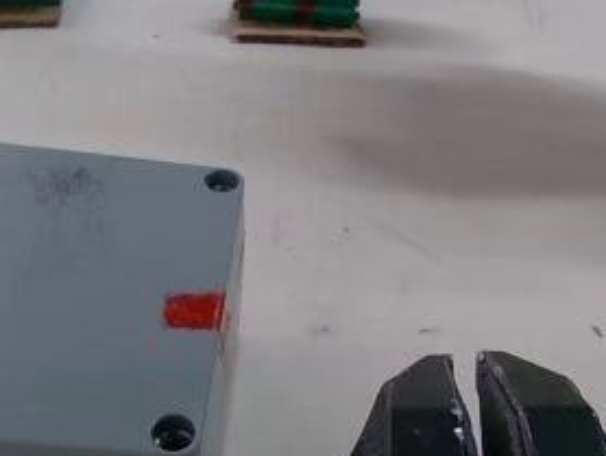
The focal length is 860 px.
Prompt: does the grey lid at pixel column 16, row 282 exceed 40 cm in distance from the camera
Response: no

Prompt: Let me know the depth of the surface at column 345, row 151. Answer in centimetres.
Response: 29.4 cm

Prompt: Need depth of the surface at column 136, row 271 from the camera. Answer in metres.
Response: 0.171 m

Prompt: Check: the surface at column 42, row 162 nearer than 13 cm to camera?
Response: no

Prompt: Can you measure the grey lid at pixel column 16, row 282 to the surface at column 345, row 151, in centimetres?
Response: 14.9 cm

